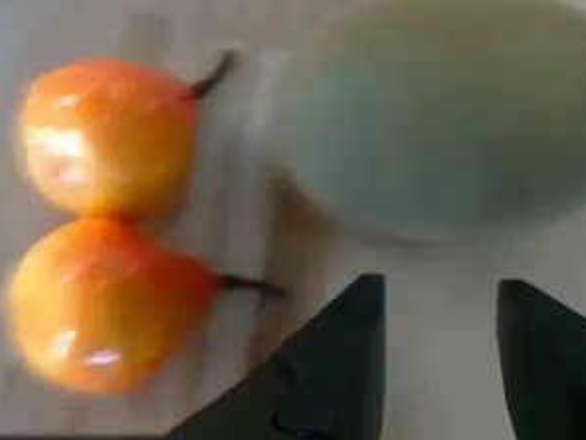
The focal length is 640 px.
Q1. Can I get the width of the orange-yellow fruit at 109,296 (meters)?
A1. 0.029 meters.

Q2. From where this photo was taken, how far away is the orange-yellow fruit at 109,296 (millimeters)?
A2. 108 millimeters.

